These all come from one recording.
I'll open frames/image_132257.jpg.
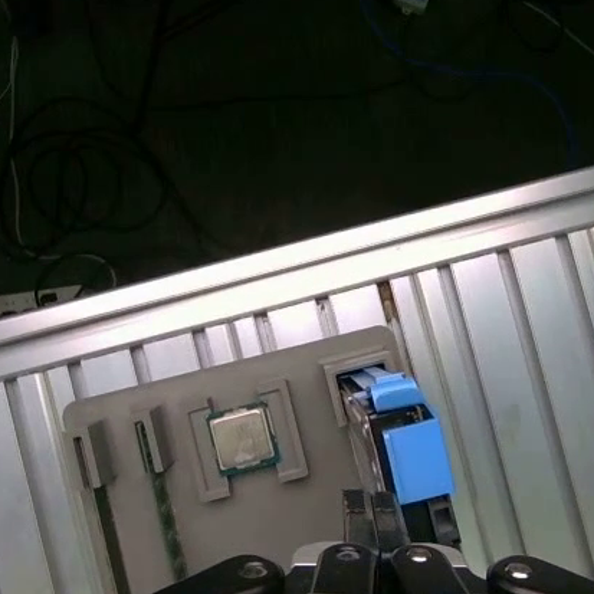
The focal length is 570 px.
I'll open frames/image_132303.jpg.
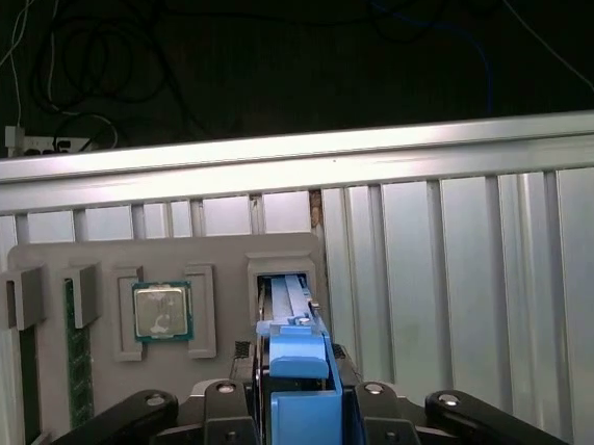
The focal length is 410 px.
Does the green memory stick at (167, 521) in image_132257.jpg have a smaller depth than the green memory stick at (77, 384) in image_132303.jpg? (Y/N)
N
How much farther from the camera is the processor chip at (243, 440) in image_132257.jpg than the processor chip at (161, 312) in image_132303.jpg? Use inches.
3.0 inches
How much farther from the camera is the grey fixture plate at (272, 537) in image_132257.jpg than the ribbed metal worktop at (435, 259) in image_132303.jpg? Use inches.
2.5 inches
